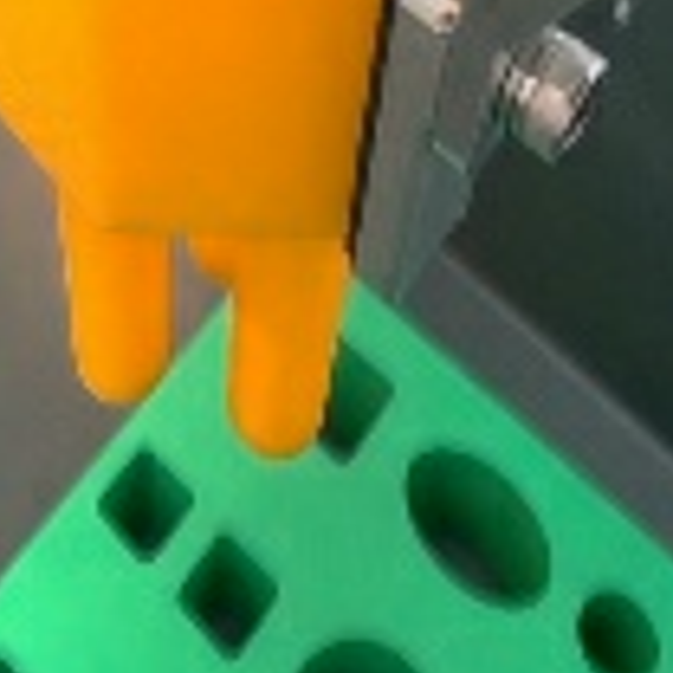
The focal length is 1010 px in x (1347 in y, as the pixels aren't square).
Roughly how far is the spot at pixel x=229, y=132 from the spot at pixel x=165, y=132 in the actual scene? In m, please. 0.008 m
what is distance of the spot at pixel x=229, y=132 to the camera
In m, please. 0.129 m
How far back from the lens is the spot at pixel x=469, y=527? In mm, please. 415 mm
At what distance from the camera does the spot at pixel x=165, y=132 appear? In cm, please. 12.9 cm
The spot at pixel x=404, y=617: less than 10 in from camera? no
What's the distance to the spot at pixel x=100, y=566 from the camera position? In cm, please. 34.7 cm
